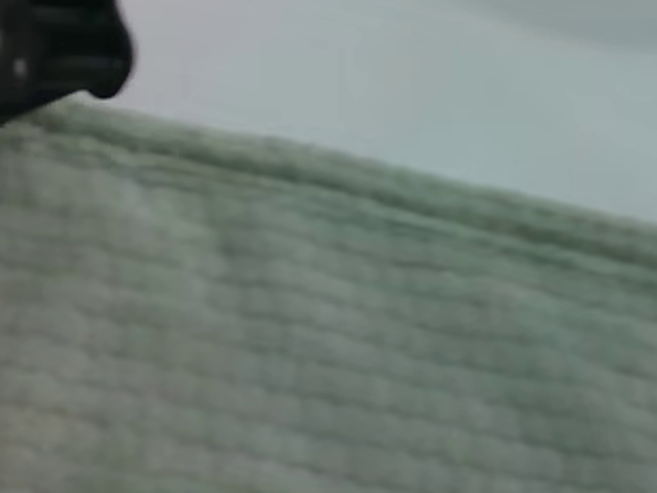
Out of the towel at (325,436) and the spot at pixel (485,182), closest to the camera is the towel at (325,436).
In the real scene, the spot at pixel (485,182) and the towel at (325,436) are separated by 0.102 meters, point to point.
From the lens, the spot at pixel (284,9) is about 0.401 meters away.
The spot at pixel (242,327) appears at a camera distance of 0.322 meters.
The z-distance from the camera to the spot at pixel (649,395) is 0.333 meters.
